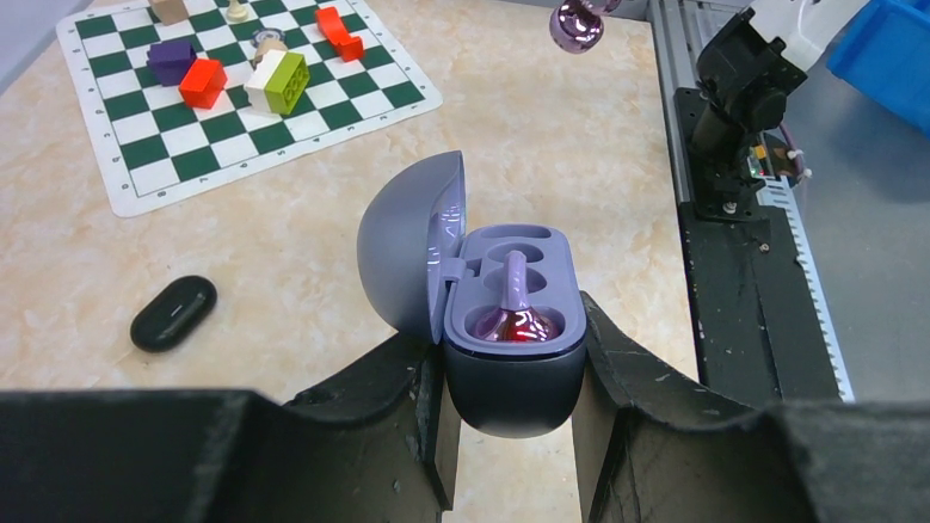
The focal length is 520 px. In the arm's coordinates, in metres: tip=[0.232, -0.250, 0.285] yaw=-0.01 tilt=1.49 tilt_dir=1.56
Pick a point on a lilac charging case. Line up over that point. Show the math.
Lilac charging case: at (430, 266)
Where the gripper would land: (514, 303)
Error right in the image ≈ -0.019 m
Error up in the image ≈ -0.020 m, after correcting for the viewing angle (in raw pixels, the point is above the landing spot)
Image right, in the arm's axes = (cos(yaw), sin(yaw)) = (cos(-0.01), sin(-0.01)) = (1.000, -0.010)
Image up, in the arm's axes = (-sin(yaw), cos(yaw)) = (0.010, 1.000)
Move = error right × image right + error up × image up = -0.019 × (1.000, -0.010) + (-0.020) × (0.010, 1.000) = (-0.019, -0.020) m
New position = tip + move = (0.232, -0.250) + (-0.019, -0.020) = (0.213, -0.270) m
Length of the move = √((-0.019)² + (-0.020)²) = 0.028 m
Lined up before moving (within 0.02 m)? 0.028 ≥ 0.02, so no
